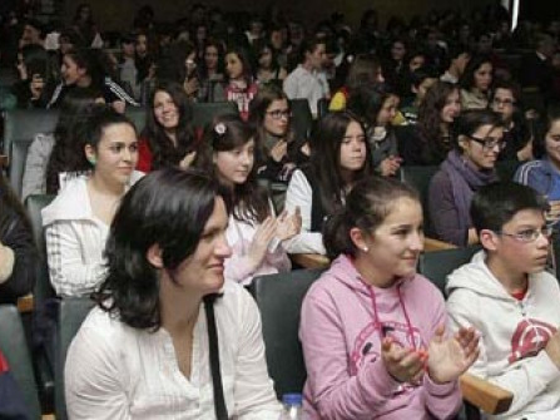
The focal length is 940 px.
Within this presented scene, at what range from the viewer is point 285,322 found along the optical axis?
2397 millimetres

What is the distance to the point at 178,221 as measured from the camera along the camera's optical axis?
5.85ft

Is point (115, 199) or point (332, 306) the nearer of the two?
point (332, 306)

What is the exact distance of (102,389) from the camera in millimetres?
1825

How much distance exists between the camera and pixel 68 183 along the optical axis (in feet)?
9.73

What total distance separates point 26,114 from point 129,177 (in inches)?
81.8

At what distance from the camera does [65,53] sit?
5863mm

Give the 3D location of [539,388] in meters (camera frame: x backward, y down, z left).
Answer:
(-2.26, 0.42, -0.61)

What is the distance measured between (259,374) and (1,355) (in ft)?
1.80

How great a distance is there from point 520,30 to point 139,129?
1067 cm

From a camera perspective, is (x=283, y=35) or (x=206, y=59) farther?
(x=283, y=35)

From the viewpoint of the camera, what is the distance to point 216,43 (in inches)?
355

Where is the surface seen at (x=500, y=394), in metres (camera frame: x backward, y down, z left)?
(-2.11, 0.41, -0.49)

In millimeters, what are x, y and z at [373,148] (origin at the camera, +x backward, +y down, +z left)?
(-4917, -319, -487)

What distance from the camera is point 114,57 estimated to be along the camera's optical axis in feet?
30.0

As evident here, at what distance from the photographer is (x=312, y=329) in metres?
2.22

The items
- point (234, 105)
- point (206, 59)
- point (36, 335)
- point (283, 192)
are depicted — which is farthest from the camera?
point (206, 59)

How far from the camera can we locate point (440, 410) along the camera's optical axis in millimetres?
2096

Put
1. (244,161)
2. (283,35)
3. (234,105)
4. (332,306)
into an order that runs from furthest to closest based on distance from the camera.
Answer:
(283,35)
(234,105)
(244,161)
(332,306)

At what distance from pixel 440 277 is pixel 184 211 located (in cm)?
116

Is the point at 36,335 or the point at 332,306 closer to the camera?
the point at 332,306

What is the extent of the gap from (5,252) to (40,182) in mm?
1548

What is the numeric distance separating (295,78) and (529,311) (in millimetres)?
5268
